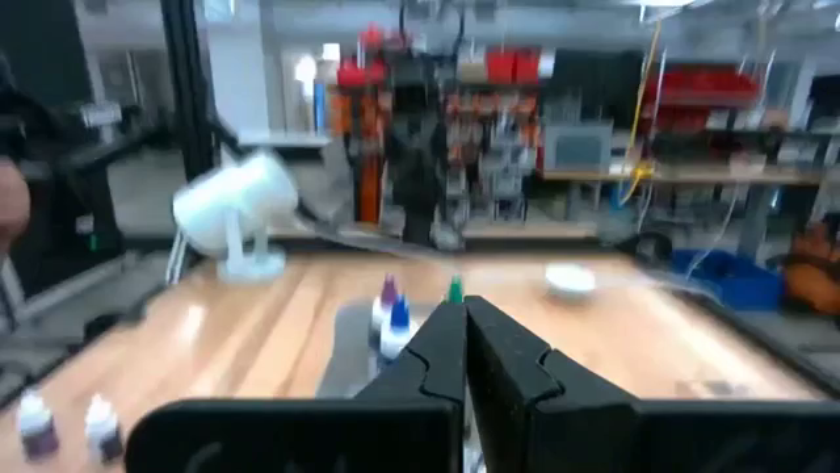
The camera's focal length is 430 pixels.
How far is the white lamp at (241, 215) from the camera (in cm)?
63.1
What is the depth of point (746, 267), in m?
2.353
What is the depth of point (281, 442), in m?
0.035
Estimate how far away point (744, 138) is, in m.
3.178
